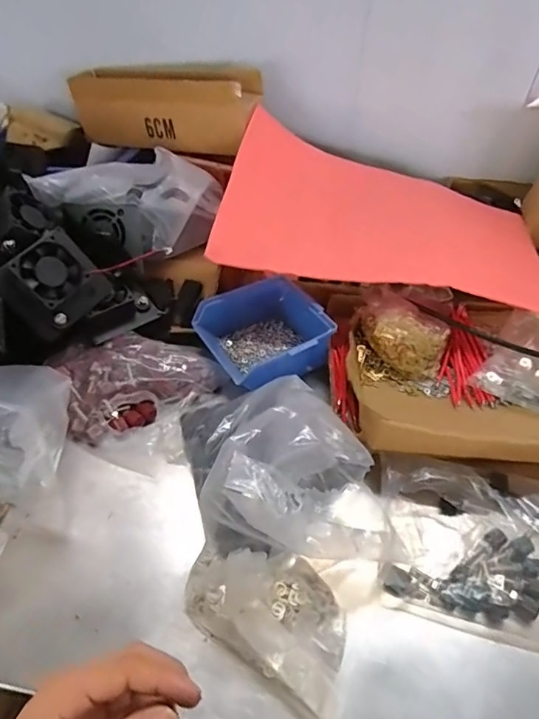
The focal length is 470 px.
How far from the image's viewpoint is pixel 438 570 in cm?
40.8

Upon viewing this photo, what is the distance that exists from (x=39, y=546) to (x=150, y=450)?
0.129 metres

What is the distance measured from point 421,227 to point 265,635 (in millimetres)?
522

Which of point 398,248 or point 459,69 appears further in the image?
point 459,69

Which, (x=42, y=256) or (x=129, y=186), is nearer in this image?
(x=42, y=256)

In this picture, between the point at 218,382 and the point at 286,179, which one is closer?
the point at 218,382

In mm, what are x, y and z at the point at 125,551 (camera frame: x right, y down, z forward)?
(-131, 176, 433)

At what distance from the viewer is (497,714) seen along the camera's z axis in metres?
0.356

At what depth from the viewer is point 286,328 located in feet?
2.062

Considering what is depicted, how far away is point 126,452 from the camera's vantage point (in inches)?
19.32

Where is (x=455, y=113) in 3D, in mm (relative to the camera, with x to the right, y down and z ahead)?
(296, -391, 751)

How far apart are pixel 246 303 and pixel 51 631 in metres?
0.395

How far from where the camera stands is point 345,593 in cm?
41.3

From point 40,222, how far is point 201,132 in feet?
0.970

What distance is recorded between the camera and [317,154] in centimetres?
68.1

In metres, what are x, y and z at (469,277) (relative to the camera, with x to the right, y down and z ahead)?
(0.240, -0.099, 0.566)

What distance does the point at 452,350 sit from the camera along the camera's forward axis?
0.573 metres

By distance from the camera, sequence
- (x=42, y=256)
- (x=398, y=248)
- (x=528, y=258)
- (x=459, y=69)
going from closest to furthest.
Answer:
(x=42, y=256) → (x=398, y=248) → (x=528, y=258) → (x=459, y=69)

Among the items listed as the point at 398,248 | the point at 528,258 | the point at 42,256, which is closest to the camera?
the point at 42,256

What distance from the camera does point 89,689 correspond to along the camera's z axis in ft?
0.899

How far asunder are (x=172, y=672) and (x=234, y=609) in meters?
0.094

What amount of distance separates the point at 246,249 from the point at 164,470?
277 millimetres

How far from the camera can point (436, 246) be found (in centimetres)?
60.9
